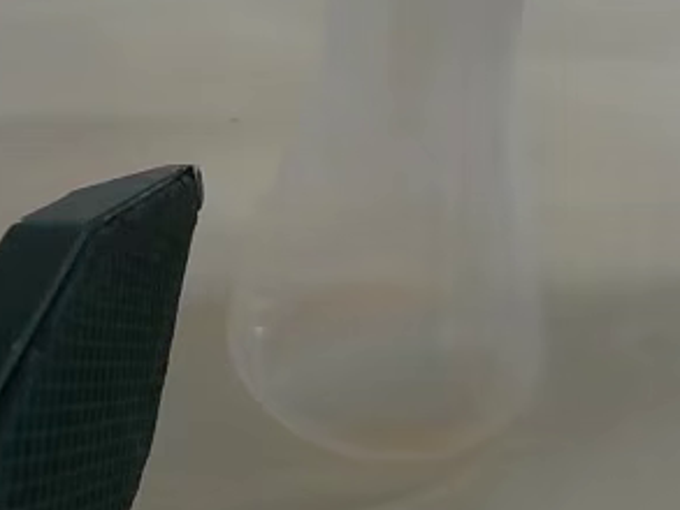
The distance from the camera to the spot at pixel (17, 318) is 2.7in.
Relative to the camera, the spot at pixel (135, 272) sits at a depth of 3.4in.
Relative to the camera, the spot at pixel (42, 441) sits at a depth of 2.7in.
